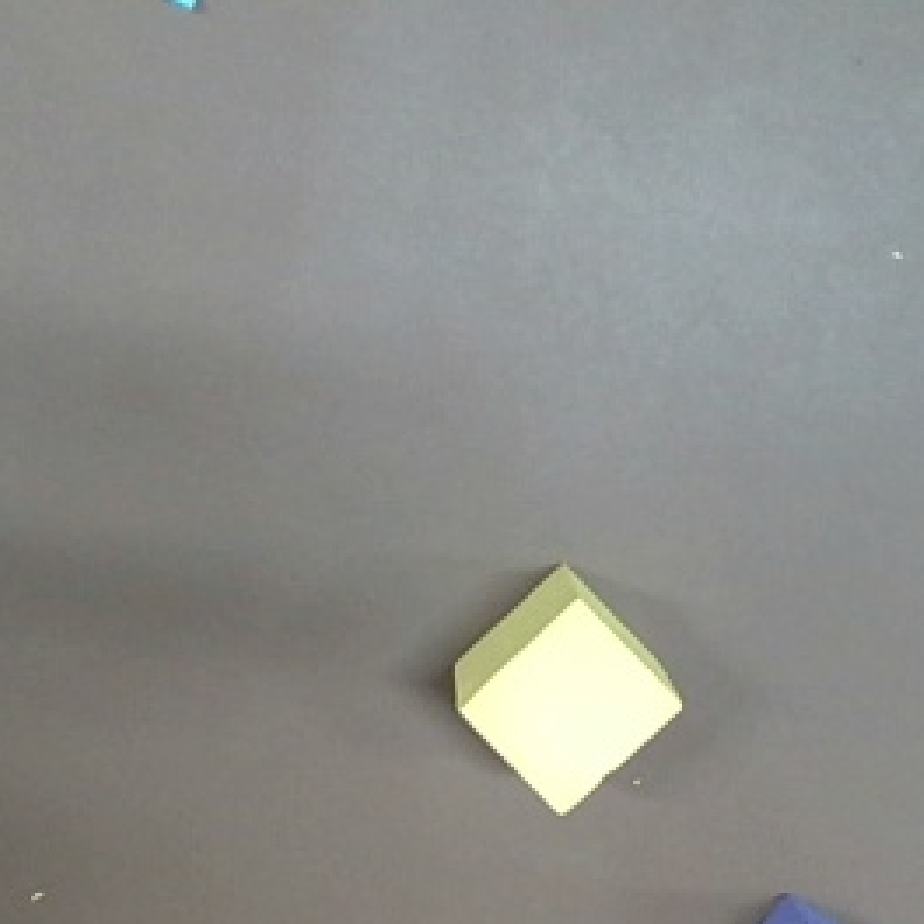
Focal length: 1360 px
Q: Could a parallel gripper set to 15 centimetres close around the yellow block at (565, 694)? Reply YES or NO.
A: YES
